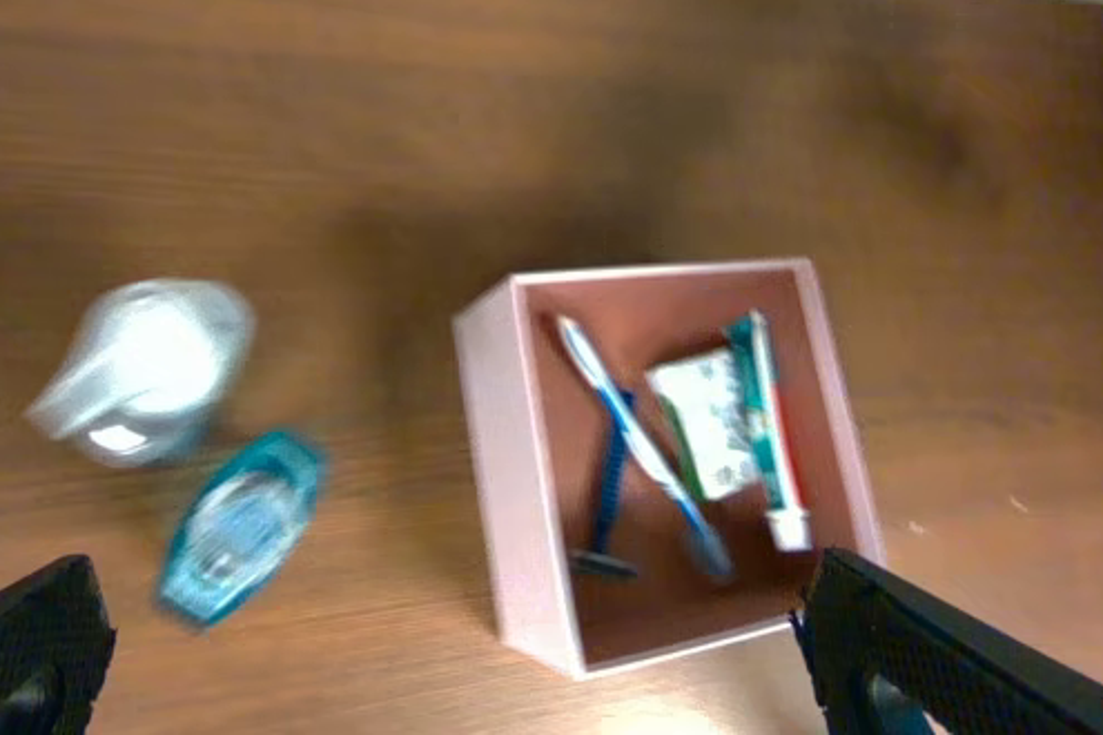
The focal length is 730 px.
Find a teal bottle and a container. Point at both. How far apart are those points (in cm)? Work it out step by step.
Teal bottle: at (239, 522), depth ≈ 21.8 cm
Container: at (504, 517), depth ≈ 39.1 cm
Difference across the image ≈ 10.0 cm
Depth difference = 39.1 − 21.8 = 17.3 cm
Straight-line distance = √(difference across the image² + depth difference²) = √(10.0² + 17.3²) = 20.0 cm
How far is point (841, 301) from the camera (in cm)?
54.2
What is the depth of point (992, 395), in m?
0.569
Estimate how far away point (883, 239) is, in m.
0.570
